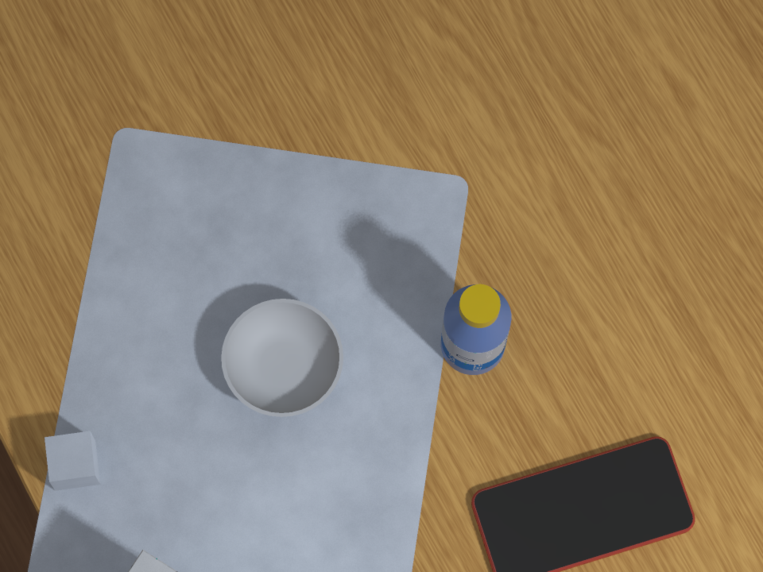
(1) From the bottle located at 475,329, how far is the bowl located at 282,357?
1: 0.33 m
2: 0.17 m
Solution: 2: 0.17 m
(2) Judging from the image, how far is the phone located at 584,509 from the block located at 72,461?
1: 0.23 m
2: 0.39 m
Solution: 2: 0.39 m
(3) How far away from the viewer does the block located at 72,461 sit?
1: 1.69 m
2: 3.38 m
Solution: 1: 1.69 m
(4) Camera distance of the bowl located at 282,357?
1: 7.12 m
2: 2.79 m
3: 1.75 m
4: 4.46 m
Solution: 3: 1.75 m
